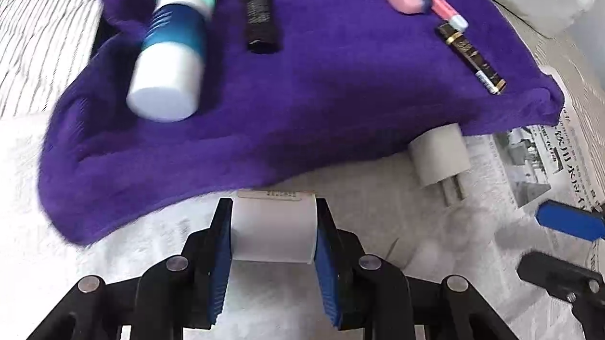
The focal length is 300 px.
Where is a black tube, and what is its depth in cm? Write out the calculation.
Location: (260, 15)
Edges: (244, 16), (274, 12)
Size in pixels = √((274 - 244)² + (16 - 12)²) = 30 px
Actual size ≈ 2.0 cm
Depth = focal length × actual size / size in pixels = 300 × 2.0 / 30 = 20.0 cm
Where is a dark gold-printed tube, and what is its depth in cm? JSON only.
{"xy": [471, 60], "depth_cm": 19.4}
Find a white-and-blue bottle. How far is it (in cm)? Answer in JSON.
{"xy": [173, 53], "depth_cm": 13.9}
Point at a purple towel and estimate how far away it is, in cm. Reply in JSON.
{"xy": [325, 87], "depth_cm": 17.6}
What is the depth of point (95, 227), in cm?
12.3
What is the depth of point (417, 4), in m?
0.21
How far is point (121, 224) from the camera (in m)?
0.13
